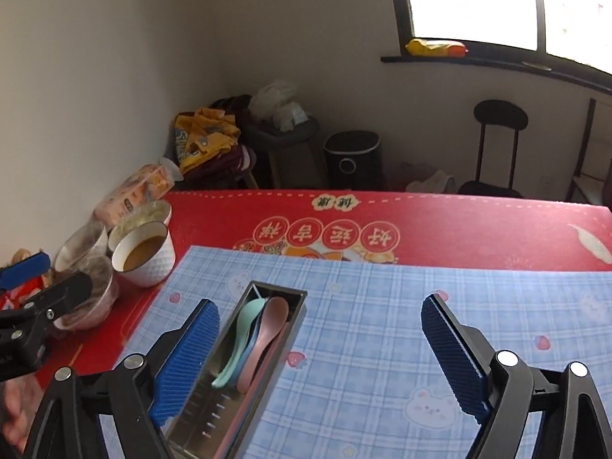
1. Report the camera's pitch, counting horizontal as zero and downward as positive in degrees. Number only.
39
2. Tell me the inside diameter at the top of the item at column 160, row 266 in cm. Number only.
13.9
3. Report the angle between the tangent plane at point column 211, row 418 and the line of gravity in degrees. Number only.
88
